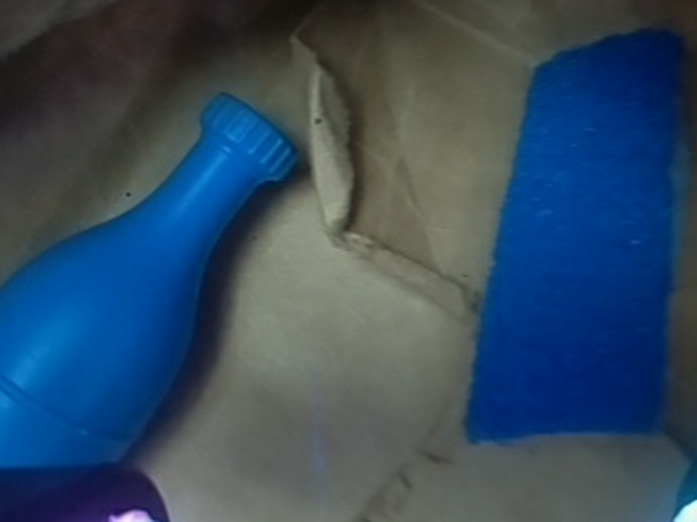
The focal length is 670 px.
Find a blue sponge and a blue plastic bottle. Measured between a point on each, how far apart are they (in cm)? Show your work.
Blue sponge: at (571, 348), depth ≈ 9.8 cm
Blue plastic bottle: at (59, 372), depth ≈ 10.2 cm
Offset in the image plane ≈ 7.9 cm
Depth offset = 10.2 - 9.8 = 0.4 cm
Straight-line distance = √(offset in the image plane² + depth offset²) = √(7.9² + 0.4²) = 7.9 cm
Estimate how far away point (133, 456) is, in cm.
12.3
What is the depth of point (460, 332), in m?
0.12
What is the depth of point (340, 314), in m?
0.13
